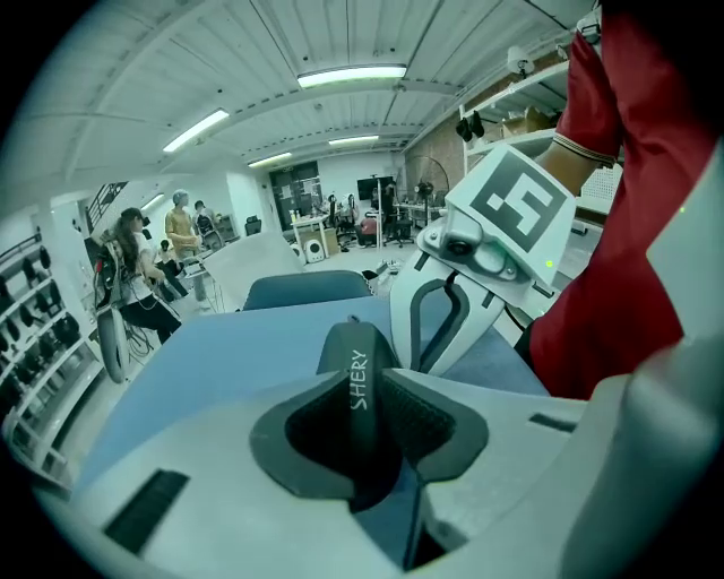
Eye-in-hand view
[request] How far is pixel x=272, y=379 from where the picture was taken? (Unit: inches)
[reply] 7.6 inches
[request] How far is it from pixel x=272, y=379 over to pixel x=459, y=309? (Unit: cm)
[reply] 23.3 centimeters
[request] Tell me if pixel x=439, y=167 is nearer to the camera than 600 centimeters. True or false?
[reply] true
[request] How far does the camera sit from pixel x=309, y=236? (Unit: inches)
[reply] 130.1 inches
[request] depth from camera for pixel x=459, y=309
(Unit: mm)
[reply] 134 millimeters
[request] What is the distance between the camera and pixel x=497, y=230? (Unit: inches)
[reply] 3.7 inches
